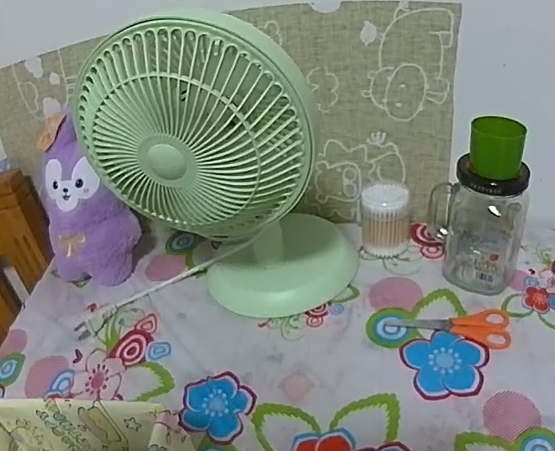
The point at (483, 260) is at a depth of 19.5 in.
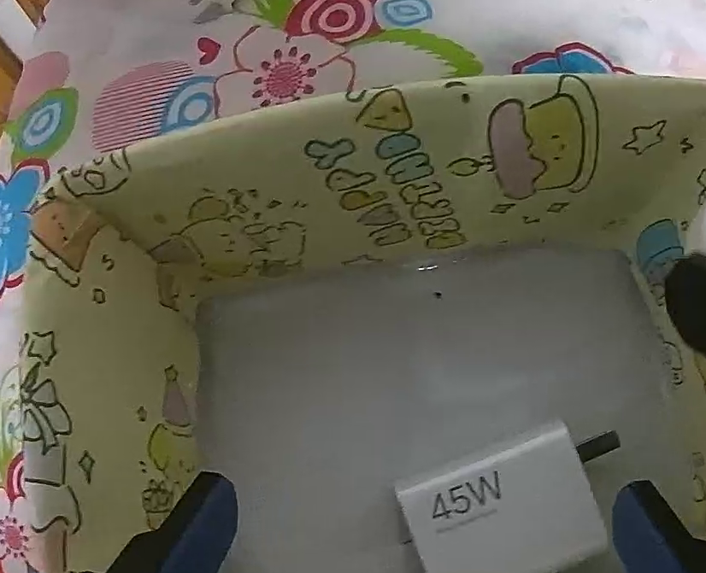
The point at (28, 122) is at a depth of 10.1 in.
